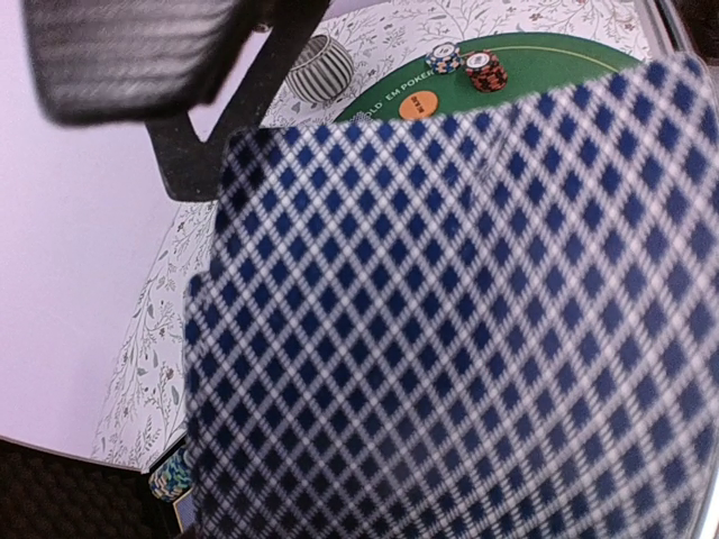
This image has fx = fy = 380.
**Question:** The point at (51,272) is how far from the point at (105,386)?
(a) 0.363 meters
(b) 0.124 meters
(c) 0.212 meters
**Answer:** (c)

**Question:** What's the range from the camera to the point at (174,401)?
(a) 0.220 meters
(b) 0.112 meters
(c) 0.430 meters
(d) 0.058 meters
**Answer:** (c)

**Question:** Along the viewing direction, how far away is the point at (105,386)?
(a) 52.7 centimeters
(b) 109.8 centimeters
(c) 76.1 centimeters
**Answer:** (a)

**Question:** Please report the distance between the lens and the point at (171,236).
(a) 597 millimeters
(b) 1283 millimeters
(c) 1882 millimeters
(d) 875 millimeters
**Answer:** (a)

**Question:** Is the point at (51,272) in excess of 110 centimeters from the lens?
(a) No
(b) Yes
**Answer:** (a)

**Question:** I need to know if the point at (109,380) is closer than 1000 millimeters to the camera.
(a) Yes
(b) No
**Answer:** (a)

